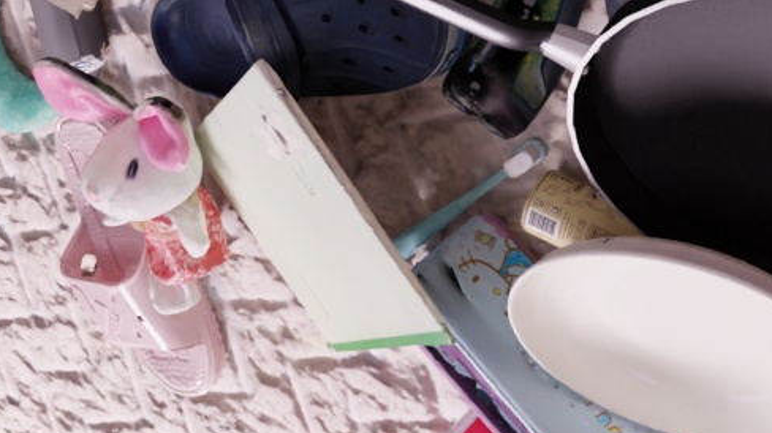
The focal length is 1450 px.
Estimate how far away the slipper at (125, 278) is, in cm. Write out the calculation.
Opposite edges: (53, 134), (214, 387)
Real size across the view ≈ 22.0 cm
Size in pixels = √((214 - 53)² + (387 - 134)²) = 300 px
Depth = focal length · real size / size in pixels = 1450 · 22.0 / 300 = 106.3 cm
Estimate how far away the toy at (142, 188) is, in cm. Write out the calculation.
Opposite edges: (75, 67), (167, 286)
Real size across the view ≈ 15.9 cm
Size in pixels = √((167 - 75)² + (286 - 67)²) = 238 px
Depth = focal length · real size / size in pixels = 1450 · 15.9 / 238 = 96.9 cm
